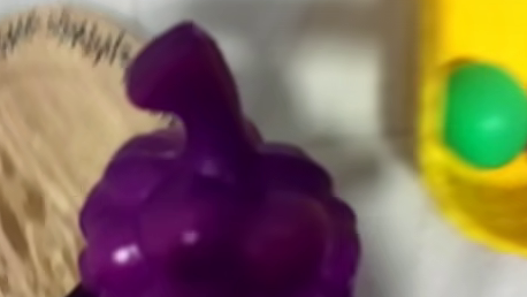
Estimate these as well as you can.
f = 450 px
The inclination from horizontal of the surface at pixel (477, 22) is 2 deg.
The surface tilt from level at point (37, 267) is 1 deg.
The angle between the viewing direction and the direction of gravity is 11 deg.
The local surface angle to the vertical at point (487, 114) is 82 deg.
